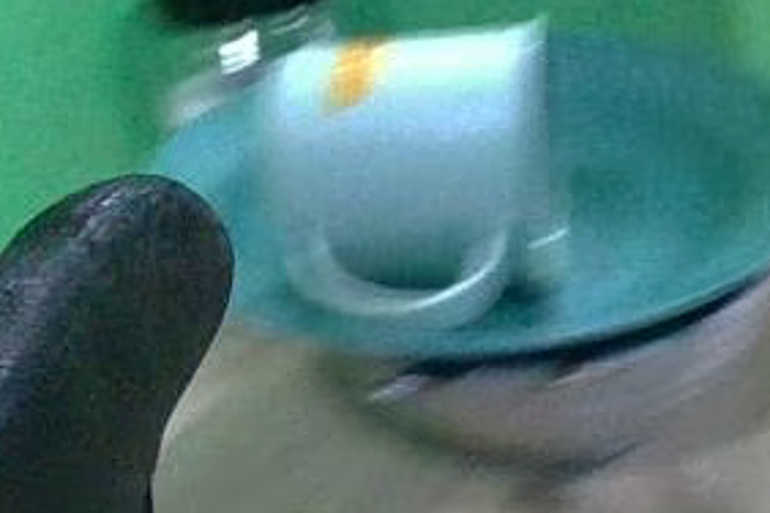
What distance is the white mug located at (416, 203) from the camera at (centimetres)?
29.3 centimetres
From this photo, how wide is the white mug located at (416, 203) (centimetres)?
7.9 centimetres
